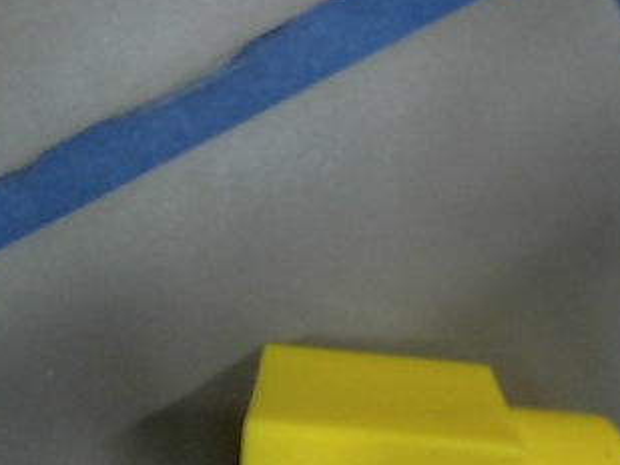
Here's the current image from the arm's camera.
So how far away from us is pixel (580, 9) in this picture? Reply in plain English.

The distance between the lens and pixel (580, 9) is 140 millimetres.

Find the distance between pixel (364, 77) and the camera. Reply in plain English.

From where the picture was taken, pixel (364, 77) is about 144 millimetres away.

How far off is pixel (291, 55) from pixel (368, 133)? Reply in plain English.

A string stretched from pixel (368, 133) to pixel (291, 55) would measure 17 millimetres.

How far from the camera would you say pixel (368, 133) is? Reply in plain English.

The estimated depth of pixel (368, 133) from the camera is 146 millimetres.

